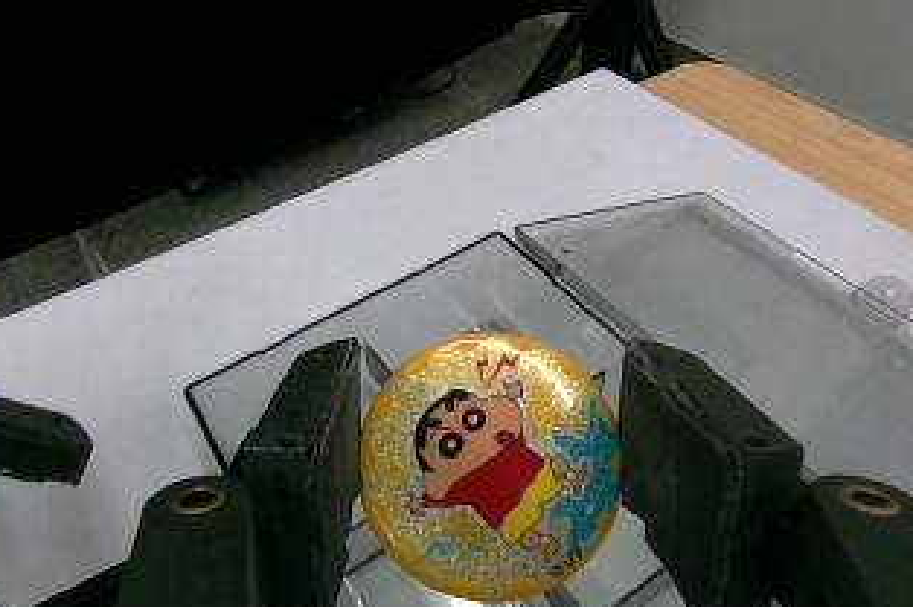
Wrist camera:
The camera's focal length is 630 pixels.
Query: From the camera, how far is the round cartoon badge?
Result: The estimated depth of the round cartoon badge from the camera is 8.6 cm.
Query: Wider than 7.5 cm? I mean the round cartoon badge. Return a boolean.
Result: False
